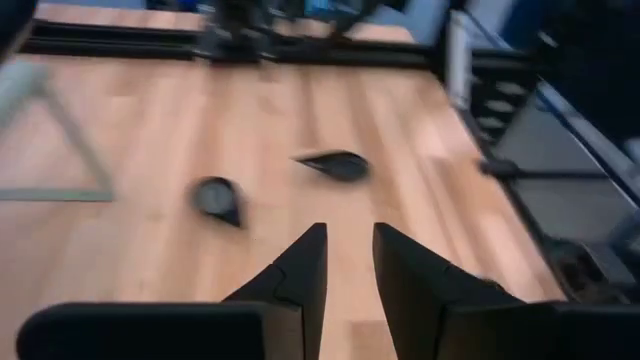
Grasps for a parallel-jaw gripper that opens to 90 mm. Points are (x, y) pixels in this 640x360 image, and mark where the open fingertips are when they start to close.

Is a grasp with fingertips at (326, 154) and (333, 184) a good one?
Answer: Yes

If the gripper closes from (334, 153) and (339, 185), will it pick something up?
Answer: Yes

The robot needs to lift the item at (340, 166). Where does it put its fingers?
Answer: [[335, 148], [338, 190]]

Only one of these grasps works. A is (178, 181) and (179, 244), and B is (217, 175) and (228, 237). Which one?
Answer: B

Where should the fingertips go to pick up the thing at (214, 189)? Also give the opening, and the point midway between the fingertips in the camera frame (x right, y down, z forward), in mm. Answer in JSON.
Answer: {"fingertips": [[199, 220], [244, 185]], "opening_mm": 65, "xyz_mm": [-110, 21, 359]}

